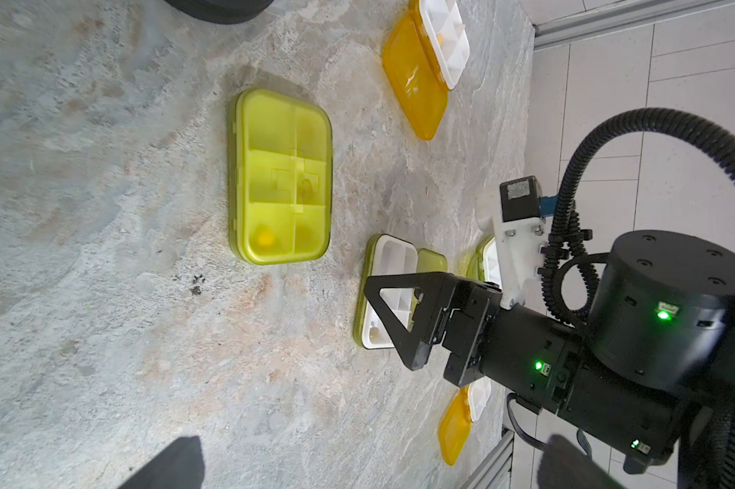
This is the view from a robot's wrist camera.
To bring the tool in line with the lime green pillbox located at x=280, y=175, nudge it left.
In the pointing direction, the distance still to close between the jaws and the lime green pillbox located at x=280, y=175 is 14 centimeters.
